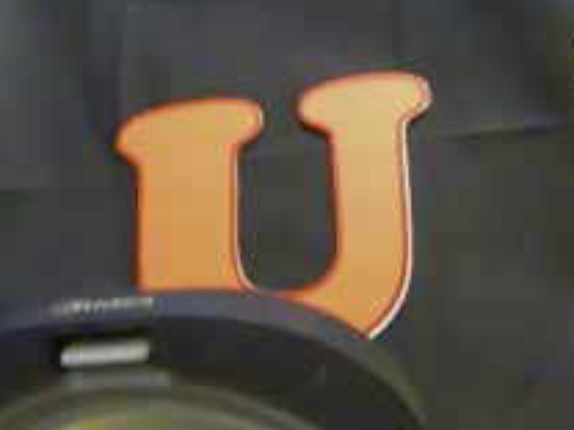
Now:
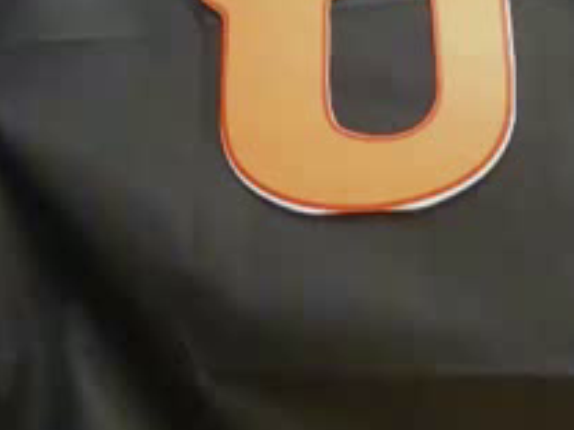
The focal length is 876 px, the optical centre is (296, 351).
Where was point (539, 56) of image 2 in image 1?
[436, 206]
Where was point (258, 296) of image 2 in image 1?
out of view
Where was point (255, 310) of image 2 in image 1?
out of view
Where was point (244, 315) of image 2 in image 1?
out of view
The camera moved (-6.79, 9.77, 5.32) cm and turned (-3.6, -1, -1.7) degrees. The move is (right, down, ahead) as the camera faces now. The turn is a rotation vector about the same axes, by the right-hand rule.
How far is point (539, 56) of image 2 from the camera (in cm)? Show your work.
In image 1: (436, 206)
Lens distortion: too large to triangulate
Estimated depth ~ 68.7 cm
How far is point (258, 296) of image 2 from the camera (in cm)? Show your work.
In image 1: out of view, so can't triangulate
Estimated depth ~ 77.4 cm
